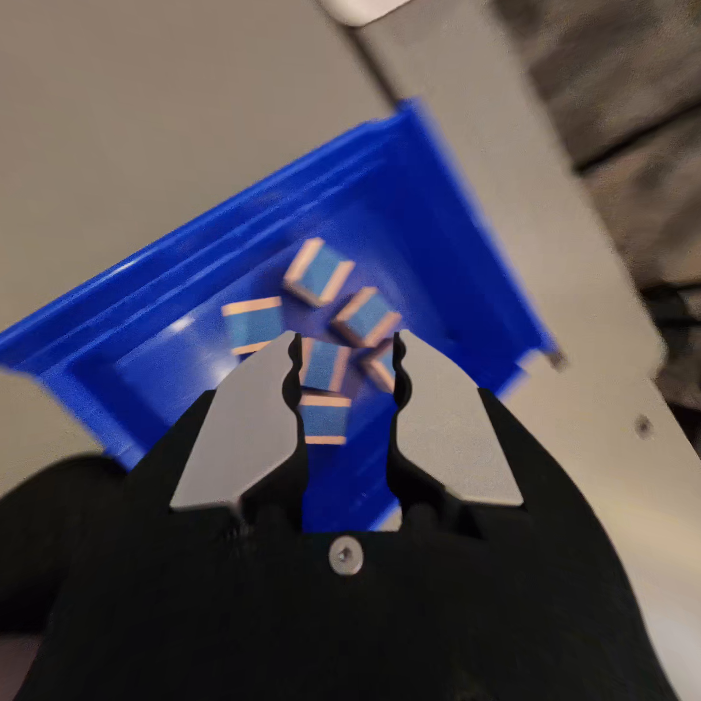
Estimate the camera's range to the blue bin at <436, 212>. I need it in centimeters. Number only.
23.3
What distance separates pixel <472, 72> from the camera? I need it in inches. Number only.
12.9
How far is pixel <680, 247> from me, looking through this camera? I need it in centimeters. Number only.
156.4
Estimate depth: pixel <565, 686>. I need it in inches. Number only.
1.5
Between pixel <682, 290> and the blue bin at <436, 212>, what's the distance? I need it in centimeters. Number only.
190.0
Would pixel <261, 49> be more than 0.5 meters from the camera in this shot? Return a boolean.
False
